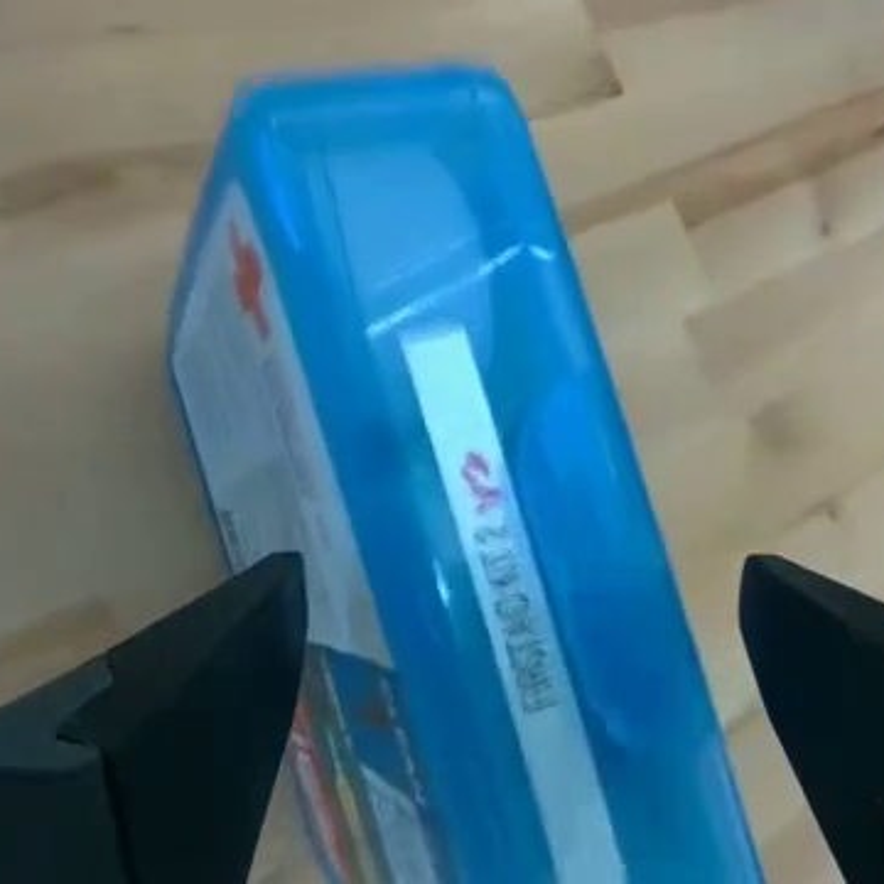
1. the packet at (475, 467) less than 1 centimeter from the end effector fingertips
nope
